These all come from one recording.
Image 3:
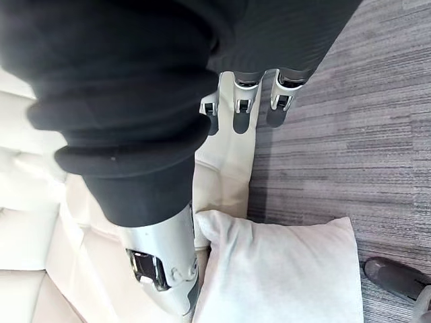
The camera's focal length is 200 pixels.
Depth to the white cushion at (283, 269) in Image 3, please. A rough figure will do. 16 inches
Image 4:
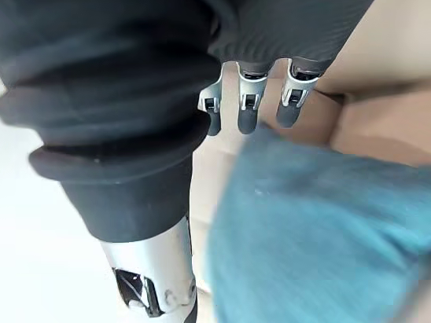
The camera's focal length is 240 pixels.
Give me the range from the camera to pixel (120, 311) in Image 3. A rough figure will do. 16 inches
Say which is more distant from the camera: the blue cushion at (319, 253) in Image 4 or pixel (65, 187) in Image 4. the blue cushion at (319, 253) in Image 4
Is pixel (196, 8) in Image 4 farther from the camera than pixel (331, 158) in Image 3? no
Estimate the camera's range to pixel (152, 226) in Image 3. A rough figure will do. 3 inches
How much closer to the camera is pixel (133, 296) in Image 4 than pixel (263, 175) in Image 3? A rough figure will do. 24 inches
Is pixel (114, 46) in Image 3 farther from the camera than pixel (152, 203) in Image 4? no
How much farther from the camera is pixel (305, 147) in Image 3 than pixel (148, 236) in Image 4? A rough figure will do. 22 inches
